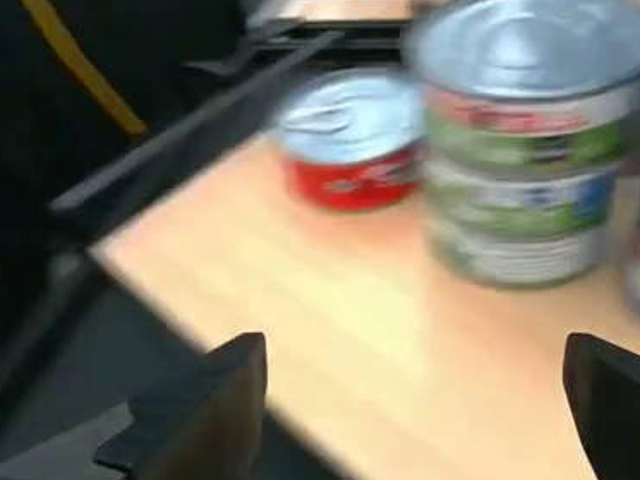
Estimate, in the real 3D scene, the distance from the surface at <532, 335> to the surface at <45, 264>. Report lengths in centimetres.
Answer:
172
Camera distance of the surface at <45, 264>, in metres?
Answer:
1.69
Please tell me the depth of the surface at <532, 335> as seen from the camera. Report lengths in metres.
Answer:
0.22
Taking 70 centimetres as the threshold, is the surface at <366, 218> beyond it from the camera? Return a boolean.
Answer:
false
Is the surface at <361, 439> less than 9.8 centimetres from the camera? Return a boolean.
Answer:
false
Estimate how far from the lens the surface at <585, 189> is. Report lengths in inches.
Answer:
7
